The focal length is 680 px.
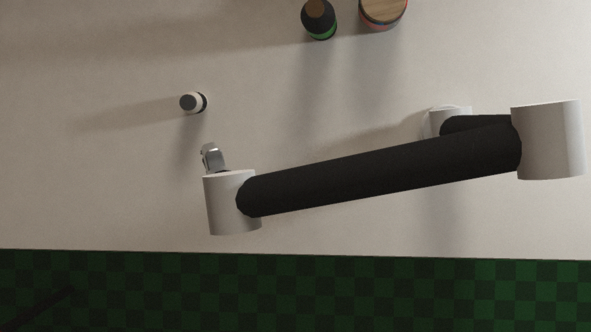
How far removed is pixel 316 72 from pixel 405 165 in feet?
1.78

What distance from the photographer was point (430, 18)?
4.234 feet

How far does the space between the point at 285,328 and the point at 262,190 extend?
1224mm

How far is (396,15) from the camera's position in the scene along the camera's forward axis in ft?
3.84

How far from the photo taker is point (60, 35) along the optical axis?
1357 mm

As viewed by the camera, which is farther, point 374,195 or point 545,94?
point 545,94

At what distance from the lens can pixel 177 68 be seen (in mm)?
1342

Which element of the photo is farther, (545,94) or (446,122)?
(545,94)

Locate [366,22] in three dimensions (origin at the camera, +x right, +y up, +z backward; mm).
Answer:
(129, 262, -1236)

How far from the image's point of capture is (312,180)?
2.868 ft

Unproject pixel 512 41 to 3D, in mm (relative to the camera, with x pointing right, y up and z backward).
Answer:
(409, 236, -1281)

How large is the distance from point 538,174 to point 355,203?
0.61 meters

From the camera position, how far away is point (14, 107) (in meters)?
1.38

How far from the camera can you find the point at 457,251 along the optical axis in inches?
52.07

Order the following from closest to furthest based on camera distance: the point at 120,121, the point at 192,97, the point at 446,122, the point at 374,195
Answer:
the point at 374,195
the point at 446,122
the point at 192,97
the point at 120,121

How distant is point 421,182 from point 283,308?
130.4 cm

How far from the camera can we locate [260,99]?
133.2 cm

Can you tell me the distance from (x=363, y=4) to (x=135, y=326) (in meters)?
1.34

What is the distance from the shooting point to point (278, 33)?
4.326 ft

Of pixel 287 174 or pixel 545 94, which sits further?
pixel 545 94

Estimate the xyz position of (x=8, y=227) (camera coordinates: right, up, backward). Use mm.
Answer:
(-592, -127, -1400)

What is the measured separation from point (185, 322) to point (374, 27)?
1.21m

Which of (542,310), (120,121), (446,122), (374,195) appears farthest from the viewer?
(542,310)
